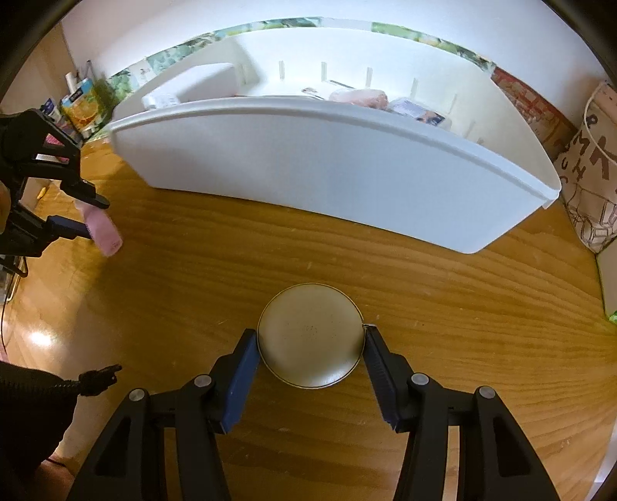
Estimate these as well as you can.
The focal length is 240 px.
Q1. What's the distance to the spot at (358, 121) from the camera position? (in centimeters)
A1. 7.7cm from the camera.

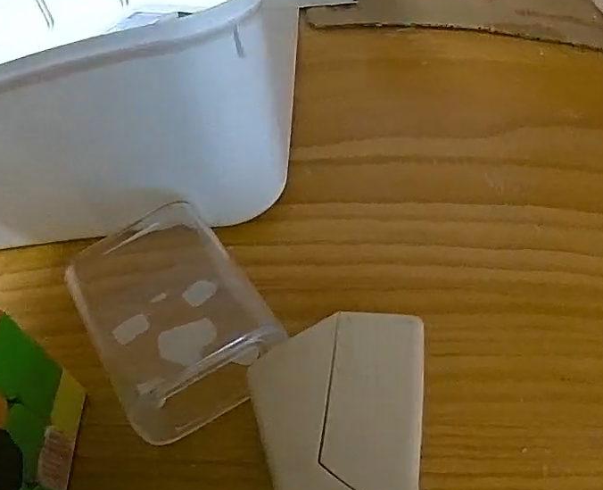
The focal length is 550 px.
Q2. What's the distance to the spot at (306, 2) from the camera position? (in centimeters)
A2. 30.9cm from the camera.

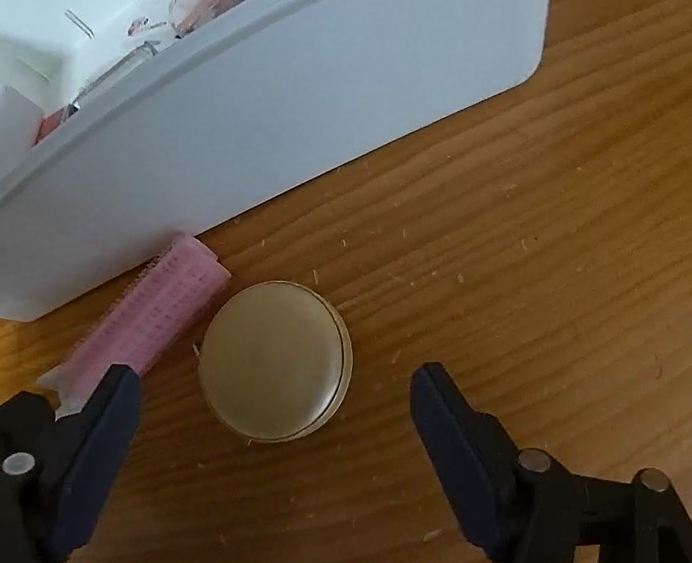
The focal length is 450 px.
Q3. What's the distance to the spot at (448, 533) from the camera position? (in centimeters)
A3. 12.3cm from the camera.

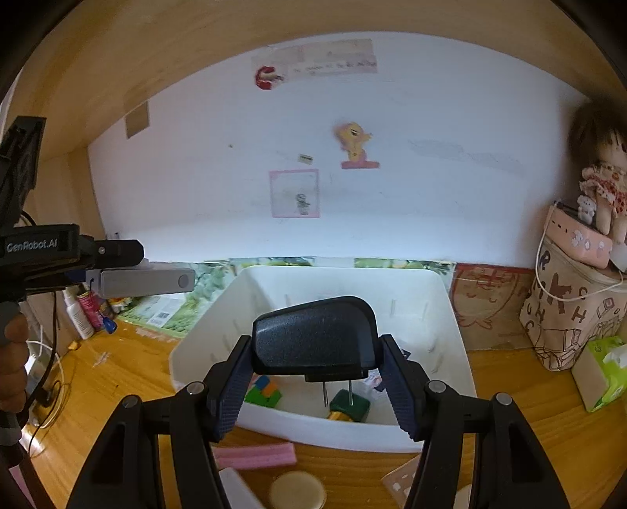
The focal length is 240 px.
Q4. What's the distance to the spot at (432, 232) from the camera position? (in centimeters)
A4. 30.9cm from the camera.

